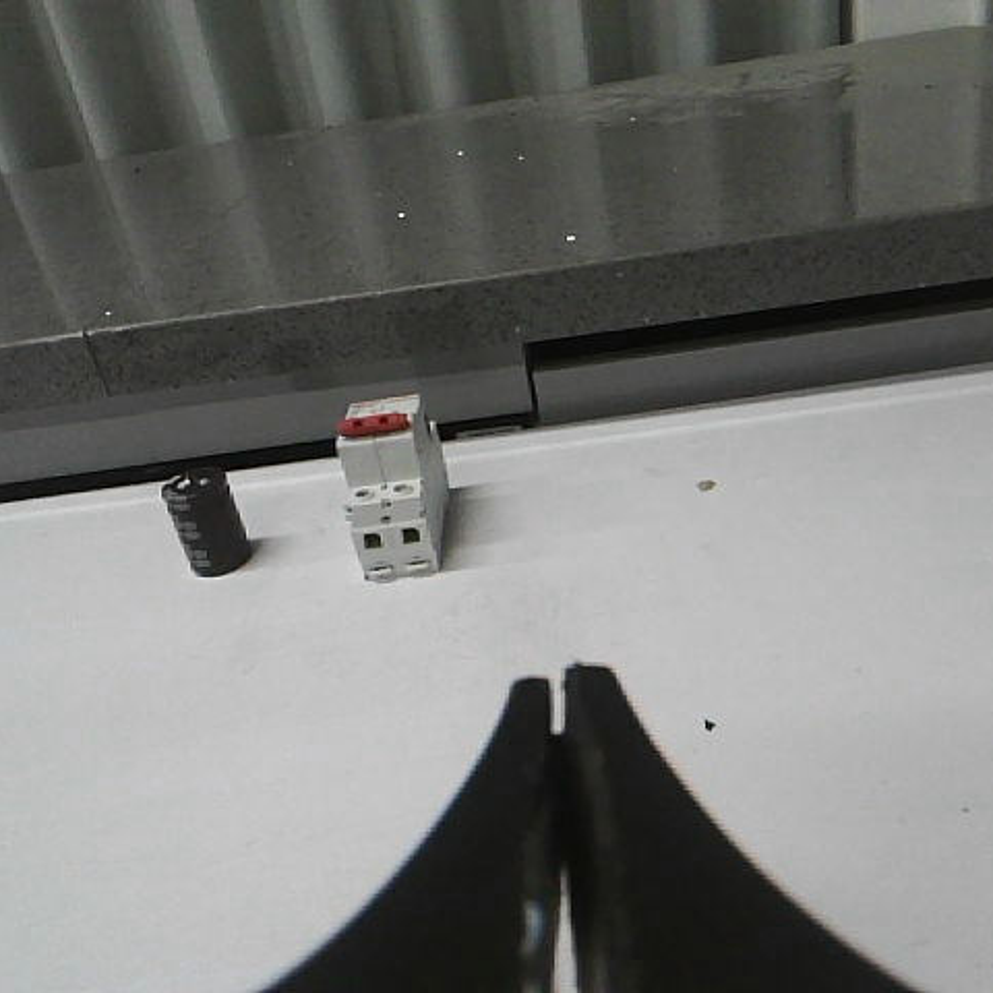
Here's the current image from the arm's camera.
gripper opening for the black cylinder at [199, 501] ... 2.8 centimetres
